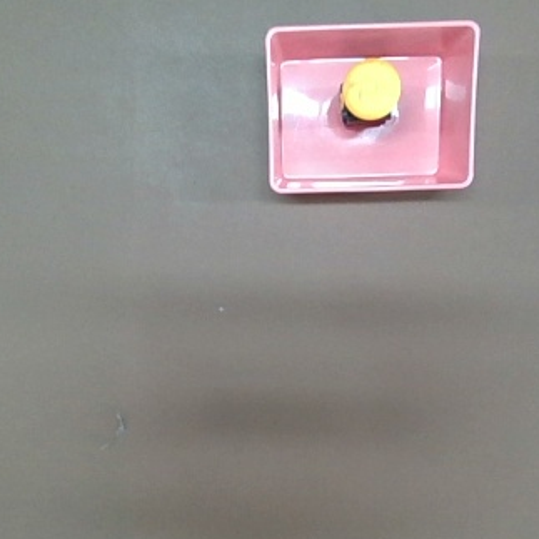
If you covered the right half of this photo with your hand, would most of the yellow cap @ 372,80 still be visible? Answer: no
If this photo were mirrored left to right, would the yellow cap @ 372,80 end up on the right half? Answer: no
